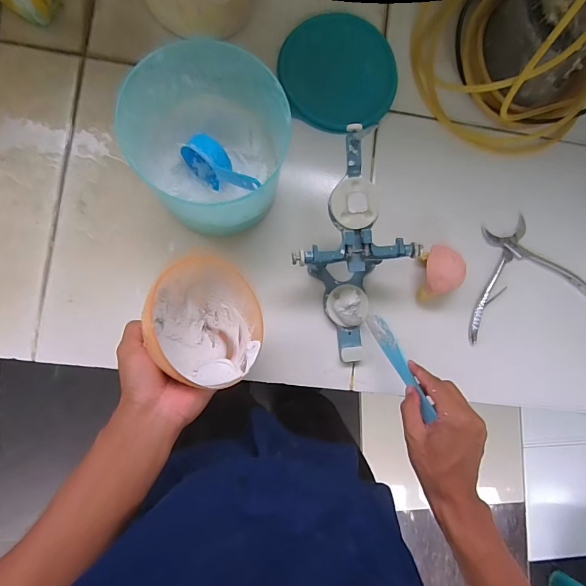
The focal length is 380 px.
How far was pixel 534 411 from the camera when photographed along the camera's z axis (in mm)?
1559

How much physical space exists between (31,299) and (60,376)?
3.026 ft

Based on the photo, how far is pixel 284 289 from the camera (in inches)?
19.98

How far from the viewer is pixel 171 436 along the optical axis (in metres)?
0.33

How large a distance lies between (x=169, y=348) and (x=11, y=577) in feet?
0.67

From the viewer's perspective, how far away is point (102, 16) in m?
0.51

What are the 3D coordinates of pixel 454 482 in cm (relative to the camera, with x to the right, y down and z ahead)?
(15.5, 18.2, 36.4)

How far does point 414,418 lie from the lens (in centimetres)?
40.5

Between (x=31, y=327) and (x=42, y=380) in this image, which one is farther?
(x=42, y=380)

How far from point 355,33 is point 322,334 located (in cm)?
41.3

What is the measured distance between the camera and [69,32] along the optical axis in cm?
50.6

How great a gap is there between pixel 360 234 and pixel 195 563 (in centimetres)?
33.2

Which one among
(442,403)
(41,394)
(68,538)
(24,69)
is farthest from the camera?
(41,394)

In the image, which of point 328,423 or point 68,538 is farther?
point 328,423

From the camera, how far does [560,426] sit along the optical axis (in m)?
1.51

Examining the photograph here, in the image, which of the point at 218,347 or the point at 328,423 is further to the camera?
the point at 328,423

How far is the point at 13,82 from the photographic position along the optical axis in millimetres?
498

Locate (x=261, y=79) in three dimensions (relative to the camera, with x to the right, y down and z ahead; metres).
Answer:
(-0.032, -0.215, 0.388)

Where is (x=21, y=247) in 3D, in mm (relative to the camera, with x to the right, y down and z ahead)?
(-333, -55, 474)

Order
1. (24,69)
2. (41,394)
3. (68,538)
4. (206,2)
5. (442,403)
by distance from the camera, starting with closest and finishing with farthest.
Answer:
(68,538) < (442,403) < (206,2) < (24,69) < (41,394)

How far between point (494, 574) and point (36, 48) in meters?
0.78

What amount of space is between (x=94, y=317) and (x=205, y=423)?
0.20 metres

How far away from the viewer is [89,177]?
1.612ft
